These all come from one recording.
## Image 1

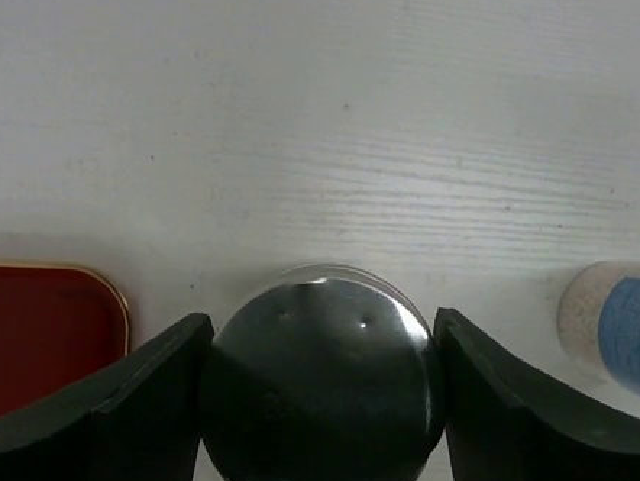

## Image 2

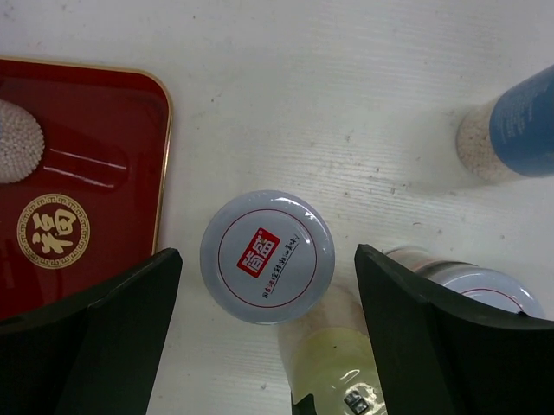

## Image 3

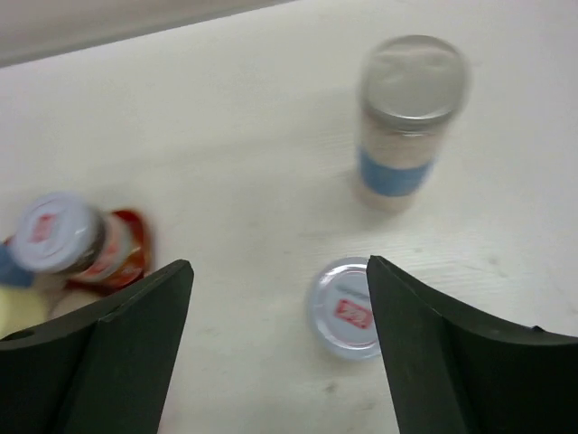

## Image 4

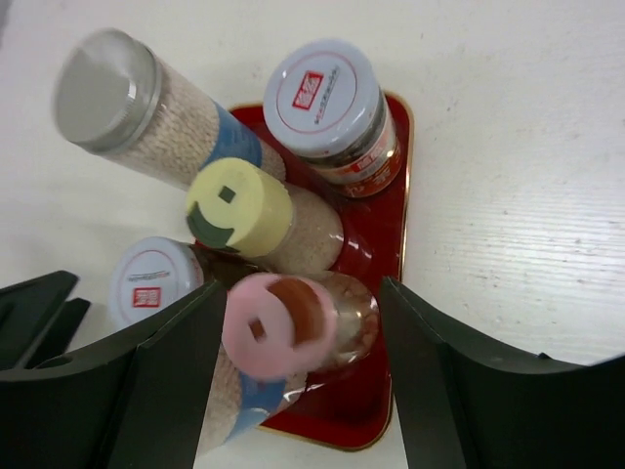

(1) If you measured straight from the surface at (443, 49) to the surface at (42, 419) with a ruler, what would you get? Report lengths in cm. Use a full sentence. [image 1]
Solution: A straight line from the surface at (443, 49) to the surface at (42, 419) would be 25.2 centimeters long.
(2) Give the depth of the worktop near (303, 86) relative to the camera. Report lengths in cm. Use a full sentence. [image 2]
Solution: In camera coordinates, the worktop near (303, 86) has a depth of 24.9 centimeters.
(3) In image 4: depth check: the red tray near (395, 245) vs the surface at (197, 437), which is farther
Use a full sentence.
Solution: Of the pair the red tray near (395, 245) and the surface at (197, 437), the one farther out is the red tray near (395, 245).
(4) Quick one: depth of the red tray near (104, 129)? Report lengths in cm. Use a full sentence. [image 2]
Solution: Relative to the camera, the red tray near (104, 129) sits at a depth of 25.1 centimeters.
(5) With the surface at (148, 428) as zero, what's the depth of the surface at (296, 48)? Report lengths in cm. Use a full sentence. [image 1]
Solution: The surface at (296, 48) is more remote from the camera than the surface at (148, 428) by 17.9 centimeters.
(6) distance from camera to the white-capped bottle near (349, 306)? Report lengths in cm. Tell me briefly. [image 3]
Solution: The depth of the white-capped bottle near (349, 306) is 21.5 centimeters.
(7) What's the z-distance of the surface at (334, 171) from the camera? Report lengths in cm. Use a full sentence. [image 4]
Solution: The surface at (334, 171) has a depth from the camera of 22.2 centimeters.
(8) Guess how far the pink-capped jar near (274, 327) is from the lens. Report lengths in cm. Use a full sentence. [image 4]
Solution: The camera sees the pink-capped jar near (274, 327) at a depth of 16.8 centimeters.
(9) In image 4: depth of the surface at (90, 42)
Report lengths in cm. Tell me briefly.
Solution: The surface at (90, 42) sits 18.4 centimeters from the camera.
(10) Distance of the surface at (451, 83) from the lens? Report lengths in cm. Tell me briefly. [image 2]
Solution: The camera depth at the surface at (451, 83) is 24.7 centimeters.
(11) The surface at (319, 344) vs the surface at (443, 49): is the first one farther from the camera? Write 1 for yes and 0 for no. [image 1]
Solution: 0
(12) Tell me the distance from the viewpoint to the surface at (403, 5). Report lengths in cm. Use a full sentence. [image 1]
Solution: Seen from the camera, the surface at (403, 5) lies at a depth of 28.0 centimeters.
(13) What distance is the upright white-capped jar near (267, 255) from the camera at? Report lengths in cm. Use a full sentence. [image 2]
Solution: The z-distance from the camera to the upright white-capped jar near (267, 255) is 15.4 centimeters.
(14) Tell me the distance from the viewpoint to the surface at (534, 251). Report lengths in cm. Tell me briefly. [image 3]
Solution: The depth of the surface at (534, 251) is 29.2 centimeters.
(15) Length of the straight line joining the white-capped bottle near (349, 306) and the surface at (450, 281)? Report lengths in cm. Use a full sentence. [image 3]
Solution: The vector from the white-capped bottle near (349, 306) to the surface at (450, 281) has a length of 12.7 centimeters.
